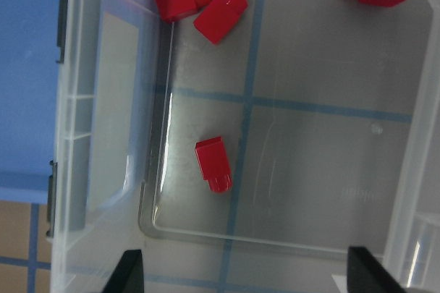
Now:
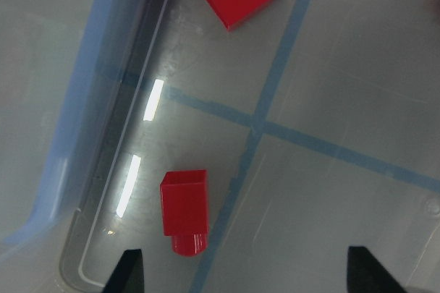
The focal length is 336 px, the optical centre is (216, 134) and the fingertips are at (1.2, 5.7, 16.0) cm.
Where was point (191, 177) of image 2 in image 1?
[212, 140]
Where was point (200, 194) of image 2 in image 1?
[221, 149]
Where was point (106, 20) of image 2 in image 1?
[143, 57]
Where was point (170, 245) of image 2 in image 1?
[209, 187]
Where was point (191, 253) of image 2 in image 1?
[224, 189]
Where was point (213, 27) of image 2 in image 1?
[205, 45]
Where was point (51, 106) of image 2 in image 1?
[127, 112]
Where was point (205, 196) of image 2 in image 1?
[223, 149]
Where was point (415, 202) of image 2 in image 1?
[364, 128]
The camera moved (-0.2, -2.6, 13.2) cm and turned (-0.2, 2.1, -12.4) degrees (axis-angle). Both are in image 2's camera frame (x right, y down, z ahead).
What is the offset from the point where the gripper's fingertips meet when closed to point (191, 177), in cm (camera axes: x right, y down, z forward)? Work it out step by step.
Match in image 1: (212, 140)
Lens distortion: small
With the camera's turn undone = (212, 140) rotated by (0.2, -2.1, 12.4) degrees = (199, 137)
Disparity in y = 137 - 177 = -40 px
Pixels from centre = 137 - 134 = 3 px
Depth = (focal length * move down - pixels from centre * move ahead) / disparity = (336 * (-2.6) - 3 * 13.2) / (-40) = (-873.6 - 39.6) / (-40) = -913.2 / (-40) = 22.8 cm
Right of the camera = (x - centre x) * depth / focal length = (191 - 216) * 22.8 / 336 = -1.7 cm
Down from the camera = (y - centre y) * depth / focal length = (177 - 134) * 22.8 / 336 = 2.9 cm
From the fingertips = (right, down, depth) - fingertips = (-1.7, 2.9, 22.8) - (1.2, 5.7, 16.0) = (-2.9, -2.8, 6.8) cm
If I closed now, would that point be between the fingertips? no
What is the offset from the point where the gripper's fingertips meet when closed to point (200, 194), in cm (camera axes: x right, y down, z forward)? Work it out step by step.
Match in image 1: (221, 149)
Lens distortion: small
With the camera's turn undone = (221, 149) rotated by (0.2, -2.1, 12.4) degrees = (206, 147)
Disparity in y = 147 - 194 = -47 px
Pixels from centre = 147 - 134 = 13 px
Depth = (focal length * move down - pixels from centre * move ahead) / disparity = (336 * (-2.6) - 13 * 13.2) / (-47) = (-873.6 - 171.6) / (-47) = -1045.2 / (-47) = 22.2 cm
Right of the camera = (x - centre x) * depth / focal length = (200 - 216) * 22.2 / 336 = -1.1 cm
Down from the camera = (y - centre y) * depth / focal length = (194 - 134) * 22.2 / 336 = 4.0 cm
From the fingertips = (right, down, depth) - fingertips = (-1.1, 4.0, 22.2) - (1.2, 5.7, 16.0) = (-2.3, -1.7, 6.2) cm
If I closed now, would that point be between the fingertips? no
